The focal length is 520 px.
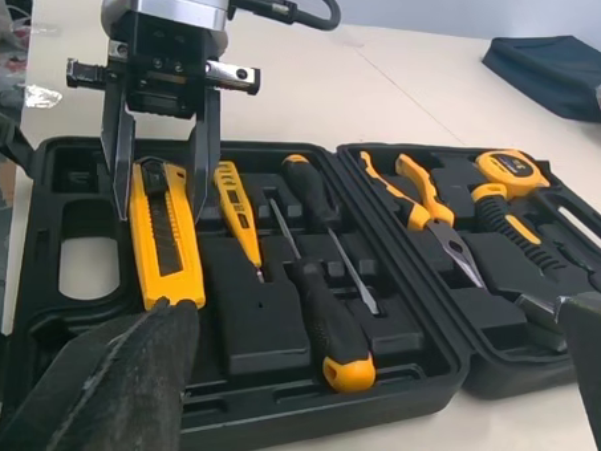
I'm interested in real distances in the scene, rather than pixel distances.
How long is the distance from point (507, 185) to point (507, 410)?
0.699ft

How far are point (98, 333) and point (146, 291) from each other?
6.59 inches

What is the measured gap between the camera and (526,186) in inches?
16.30

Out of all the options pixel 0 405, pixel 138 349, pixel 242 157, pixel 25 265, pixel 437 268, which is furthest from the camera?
pixel 242 157

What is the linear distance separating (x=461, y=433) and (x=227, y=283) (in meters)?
0.14

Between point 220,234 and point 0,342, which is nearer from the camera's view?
point 0,342

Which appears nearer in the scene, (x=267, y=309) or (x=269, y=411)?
(x=269, y=411)

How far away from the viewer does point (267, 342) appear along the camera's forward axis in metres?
0.24

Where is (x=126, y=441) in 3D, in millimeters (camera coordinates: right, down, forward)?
(-22, 27, 65)

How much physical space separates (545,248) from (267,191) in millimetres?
193

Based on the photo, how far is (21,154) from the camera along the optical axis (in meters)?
0.31

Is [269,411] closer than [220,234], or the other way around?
[269,411]

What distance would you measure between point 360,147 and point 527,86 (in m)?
0.44

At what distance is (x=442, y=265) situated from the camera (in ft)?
1.03

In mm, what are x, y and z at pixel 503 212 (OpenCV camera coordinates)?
(148, -10, 373)

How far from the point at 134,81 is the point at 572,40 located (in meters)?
0.80

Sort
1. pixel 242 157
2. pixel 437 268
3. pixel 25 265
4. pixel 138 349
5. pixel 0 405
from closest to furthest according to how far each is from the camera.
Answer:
pixel 138 349 < pixel 0 405 < pixel 25 265 < pixel 437 268 < pixel 242 157

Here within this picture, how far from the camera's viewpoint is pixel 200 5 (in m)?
0.26

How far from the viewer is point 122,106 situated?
11.03 inches

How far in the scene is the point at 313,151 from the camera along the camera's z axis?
401 millimetres

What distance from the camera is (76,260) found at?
28.6 cm

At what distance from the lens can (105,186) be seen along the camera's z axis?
0.33 metres

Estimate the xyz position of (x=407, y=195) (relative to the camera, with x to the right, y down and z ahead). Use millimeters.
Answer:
(78, -22, 378)
